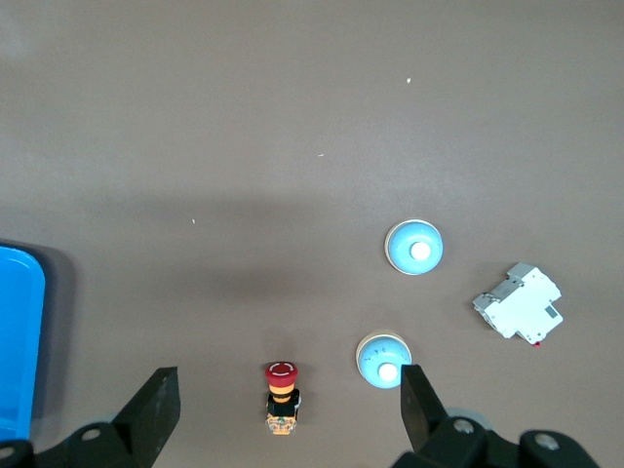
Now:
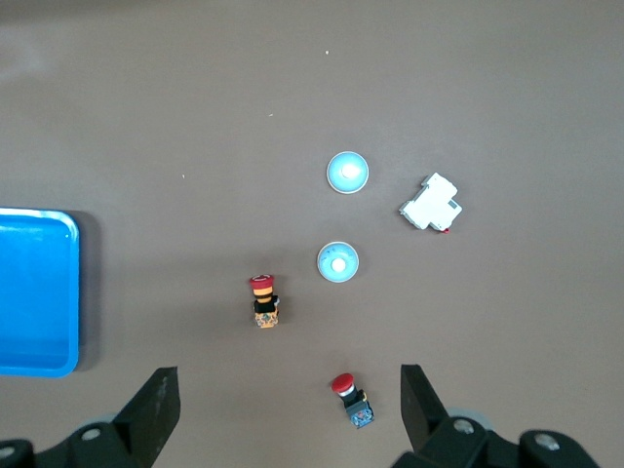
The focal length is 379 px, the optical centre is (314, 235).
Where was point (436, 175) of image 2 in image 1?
[536, 270]
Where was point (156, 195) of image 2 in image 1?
[155, 241]
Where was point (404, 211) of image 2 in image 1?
[482, 308]
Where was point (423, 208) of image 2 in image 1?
[511, 311]
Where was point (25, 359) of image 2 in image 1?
out of view
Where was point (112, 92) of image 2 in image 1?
[110, 95]
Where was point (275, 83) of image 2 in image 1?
[332, 113]
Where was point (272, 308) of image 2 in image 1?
[291, 412]
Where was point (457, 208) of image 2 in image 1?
[557, 317]
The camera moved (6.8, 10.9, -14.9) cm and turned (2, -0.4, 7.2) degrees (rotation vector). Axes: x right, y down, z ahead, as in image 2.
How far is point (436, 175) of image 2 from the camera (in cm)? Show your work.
In image 1: (536, 270)
Lens distortion: small
Corrected for the turn = (536, 270) rotated by (-2, 0.4, -7.2) degrees = (544, 255)
Parallax in x = 544 - 436 = 108 px
Pixels from centre = 544 - 314 = 230 px
Depth = (focal length * move right - pixels from centre * move ahead) / parallax = (379 * 6.8 - 230 * (-14.9)) / 108 = (2577.2 - (-3427)) / 108 = 6004.2 / 108 = 55.6 cm
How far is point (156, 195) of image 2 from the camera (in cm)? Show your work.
In image 1: (155, 241)
Lens distortion: small
Corrected for the turn = (155, 241) rotated by (-2, 0.4, -7.2) degrees = (161, 274)
Parallax in y = 274 - 195 = 79 px
Pixels from centre = 274 - 235 = 39 px
Depth = (focal length * move down - pixels from centre * move ahead) / parallax = (379 * 10.9 - 39 * (-14.9)) / 79 = (4131.1 - (-581.1)) / 79 = 4712.2 / 79 = 59.6 cm
